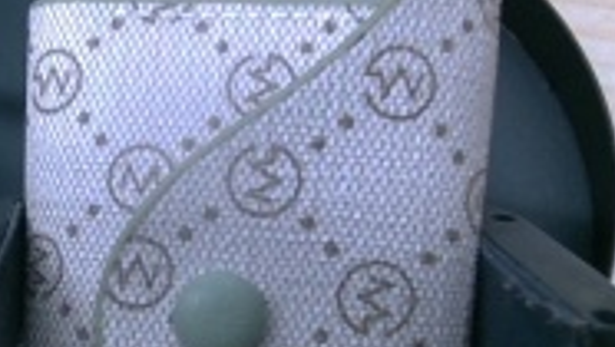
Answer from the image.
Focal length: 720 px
The depth of the spot at (170, 213) is 7 cm.
In camera coordinates, the grey patterned pouch @ (256, 305) has a depth of 7 cm.
Of the two, the spot at (408, 18) and the spot at (527, 14), the farther is the spot at (527, 14).
The z-distance from the camera to the spot at (1, 74) is 21 cm.
A string stretched from the spot at (209, 156) to the spot at (1, 74) would measure 17 cm.
From the look of it, the spot at (464, 44) is 8 cm from the camera.
